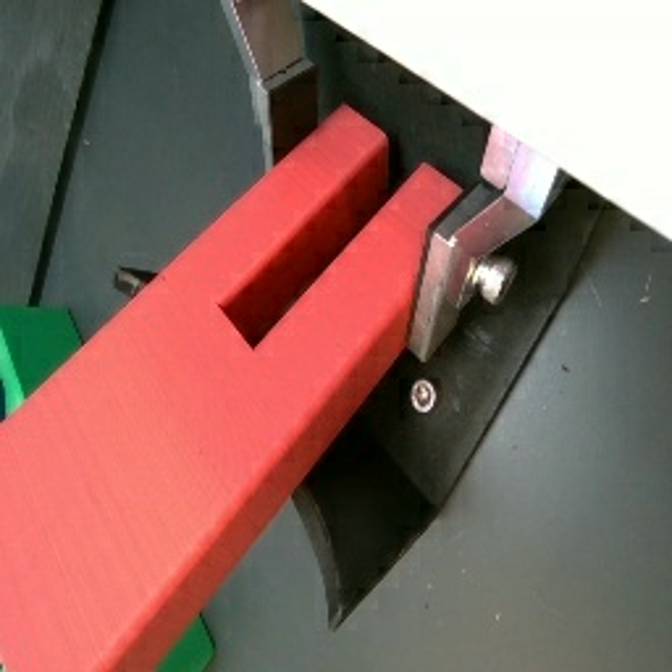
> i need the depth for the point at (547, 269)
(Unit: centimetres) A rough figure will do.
13
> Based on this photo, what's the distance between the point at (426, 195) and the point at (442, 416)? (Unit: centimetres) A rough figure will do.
6
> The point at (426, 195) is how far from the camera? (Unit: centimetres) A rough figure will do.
14
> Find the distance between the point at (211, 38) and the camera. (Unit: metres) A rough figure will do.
0.24
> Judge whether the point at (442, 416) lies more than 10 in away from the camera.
no
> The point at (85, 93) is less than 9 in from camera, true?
no
